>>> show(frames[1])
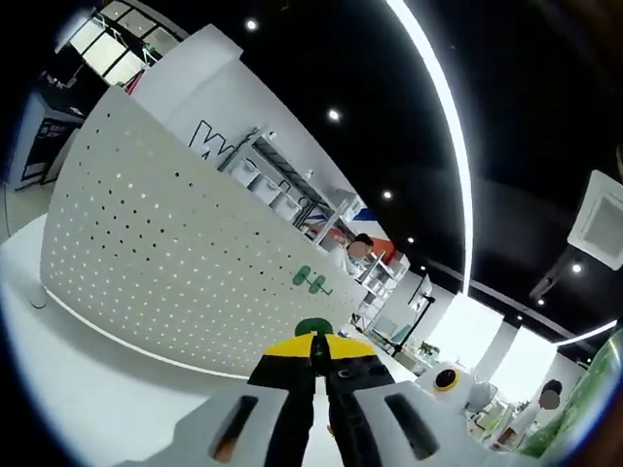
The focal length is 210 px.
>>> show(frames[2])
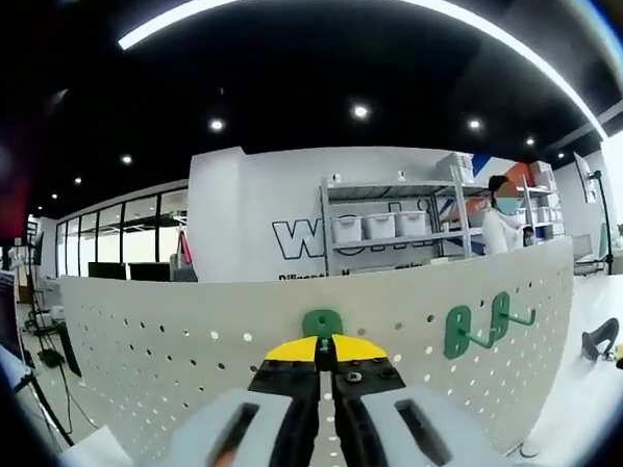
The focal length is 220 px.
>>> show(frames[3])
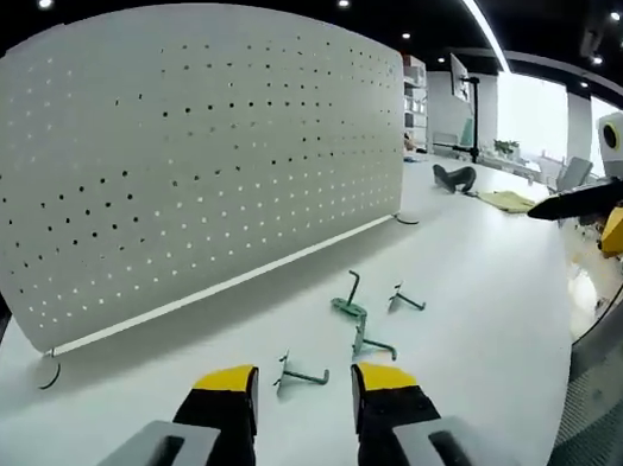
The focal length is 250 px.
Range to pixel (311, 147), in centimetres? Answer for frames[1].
293
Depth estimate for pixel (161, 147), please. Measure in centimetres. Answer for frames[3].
22
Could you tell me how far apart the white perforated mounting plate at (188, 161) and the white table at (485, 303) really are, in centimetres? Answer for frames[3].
40
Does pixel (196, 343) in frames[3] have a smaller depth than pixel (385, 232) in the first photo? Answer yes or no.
yes
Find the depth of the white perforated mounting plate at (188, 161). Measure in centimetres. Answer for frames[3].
24
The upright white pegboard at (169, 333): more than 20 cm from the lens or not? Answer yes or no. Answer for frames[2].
no
